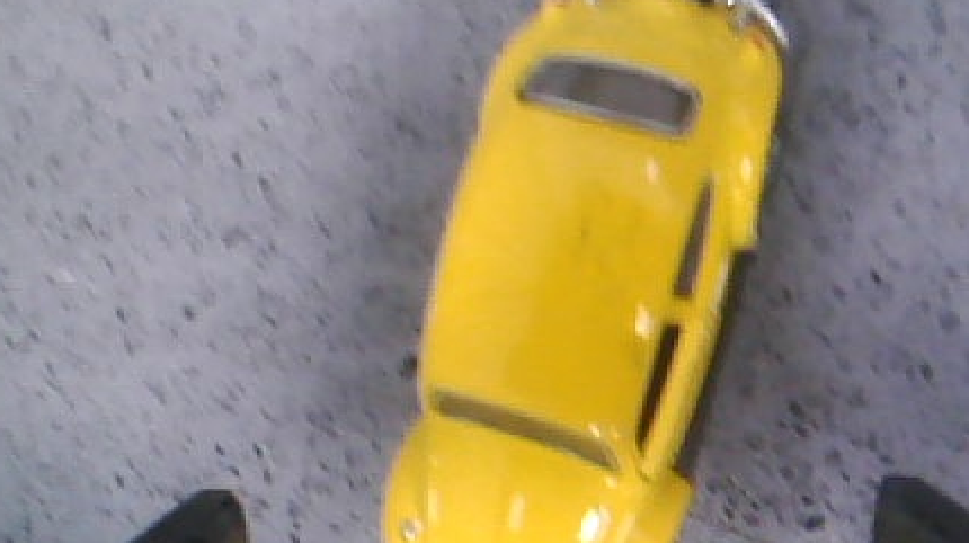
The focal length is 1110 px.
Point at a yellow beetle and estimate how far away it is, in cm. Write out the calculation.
Location: (607, 199)
Edges: (437, 261), (714, 331)
Apparent size = sqrt((714 - 437)^2 + (331 - 261)^2) = 286 px
Actual size: about 4.3 cm
Depth = focal length * actual size / apparent size = 1110 * 4.3 / 286 = 16.7 cm
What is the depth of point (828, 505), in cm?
18.2
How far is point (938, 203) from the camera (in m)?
0.176
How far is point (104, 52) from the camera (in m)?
0.217
